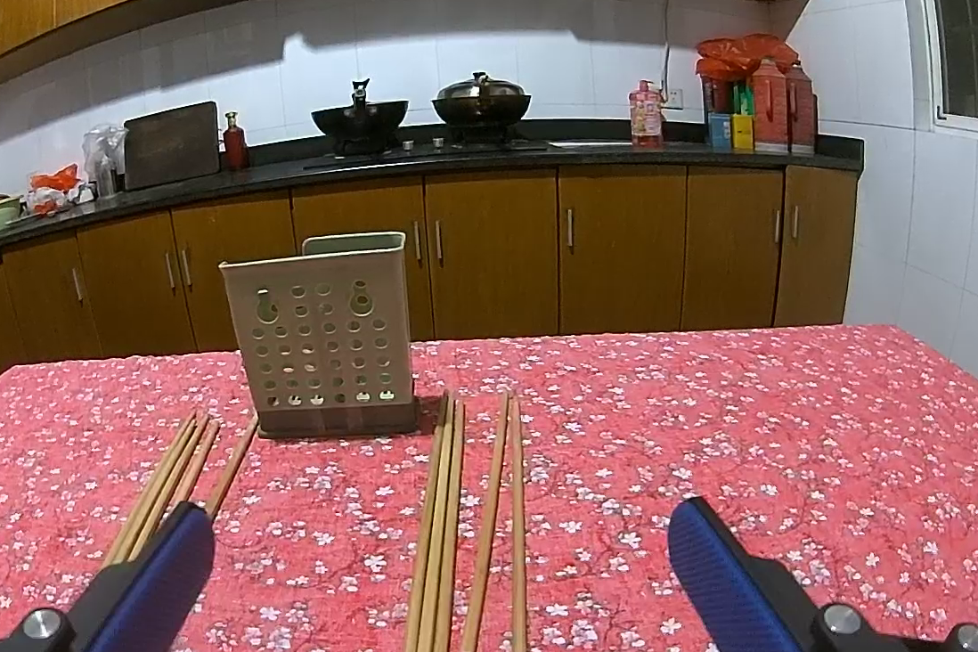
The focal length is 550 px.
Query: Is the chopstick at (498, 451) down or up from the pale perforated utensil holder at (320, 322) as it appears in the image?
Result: down
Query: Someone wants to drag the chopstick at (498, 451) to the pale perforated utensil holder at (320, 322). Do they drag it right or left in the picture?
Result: left
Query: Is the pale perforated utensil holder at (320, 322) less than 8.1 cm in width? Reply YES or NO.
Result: NO
